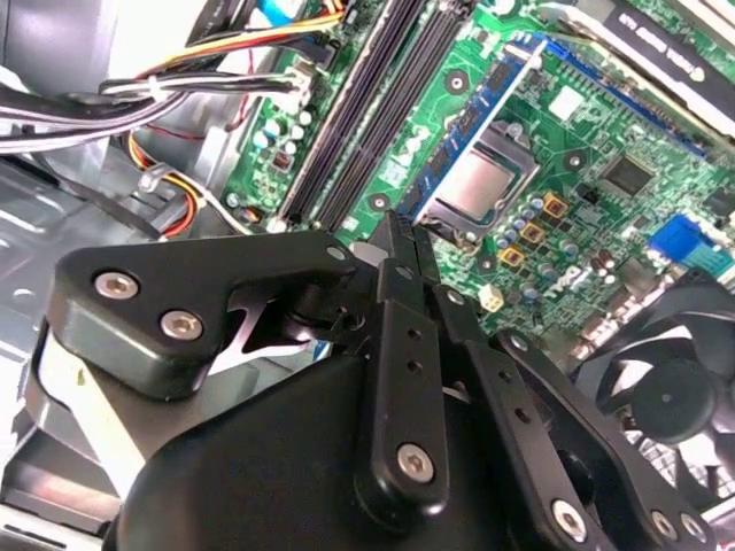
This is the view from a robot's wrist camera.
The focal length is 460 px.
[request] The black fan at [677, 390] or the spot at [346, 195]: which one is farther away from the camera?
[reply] the spot at [346, 195]
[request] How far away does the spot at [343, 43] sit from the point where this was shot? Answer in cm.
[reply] ~21.8 cm
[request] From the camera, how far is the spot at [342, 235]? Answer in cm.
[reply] ~27.4 cm
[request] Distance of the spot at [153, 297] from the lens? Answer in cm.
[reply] ~7.6 cm
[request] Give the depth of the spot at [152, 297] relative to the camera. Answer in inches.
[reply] ~3.0 in
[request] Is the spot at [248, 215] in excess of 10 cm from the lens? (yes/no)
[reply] yes
